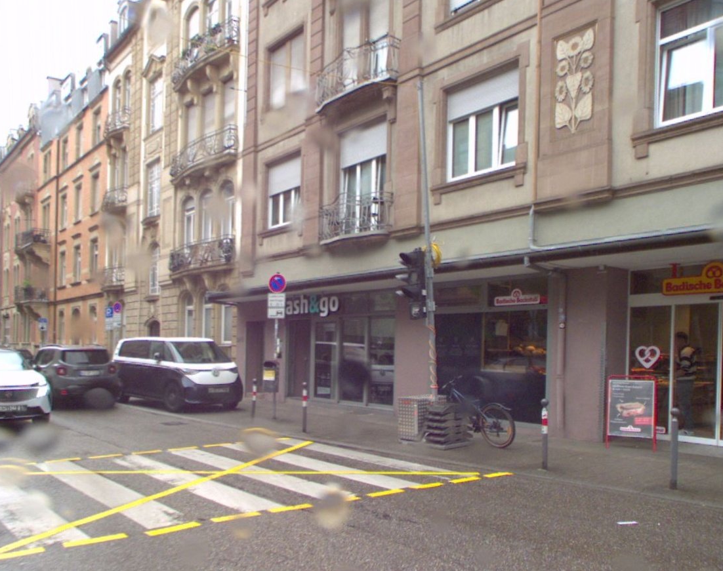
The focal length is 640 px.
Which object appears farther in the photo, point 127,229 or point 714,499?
point 127,229

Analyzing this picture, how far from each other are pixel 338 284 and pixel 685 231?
6.93 meters

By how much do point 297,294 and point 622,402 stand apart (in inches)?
345

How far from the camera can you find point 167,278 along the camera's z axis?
79.4ft

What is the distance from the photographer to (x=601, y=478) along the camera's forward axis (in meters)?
8.28

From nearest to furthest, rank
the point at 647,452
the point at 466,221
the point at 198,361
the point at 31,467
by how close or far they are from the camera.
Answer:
the point at 31,467, the point at 647,452, the point at 466,221, the point at 198,361

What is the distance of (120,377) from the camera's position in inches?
624

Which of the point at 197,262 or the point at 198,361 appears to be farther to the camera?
the point at 197,262

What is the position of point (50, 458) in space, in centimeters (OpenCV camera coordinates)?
(-459, 249, 863)

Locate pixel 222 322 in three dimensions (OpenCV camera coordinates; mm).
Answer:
(-4943, 1249, 21735)

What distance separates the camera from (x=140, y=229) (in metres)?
27.0

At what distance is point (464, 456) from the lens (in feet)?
31.7

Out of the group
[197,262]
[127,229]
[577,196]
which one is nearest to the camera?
[577,196]

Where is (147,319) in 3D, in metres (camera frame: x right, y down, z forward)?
(-9.29, 1.40, 26.26)

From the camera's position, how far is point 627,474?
8.44 meters

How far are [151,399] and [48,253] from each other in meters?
25.8

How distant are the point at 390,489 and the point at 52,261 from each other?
117 ft

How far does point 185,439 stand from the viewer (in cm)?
1076

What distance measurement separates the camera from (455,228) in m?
14.0

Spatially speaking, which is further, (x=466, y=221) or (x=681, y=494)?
(x=466, y=221)

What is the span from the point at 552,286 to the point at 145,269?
19379 mm

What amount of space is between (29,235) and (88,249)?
839 cm

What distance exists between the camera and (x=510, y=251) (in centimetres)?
1298
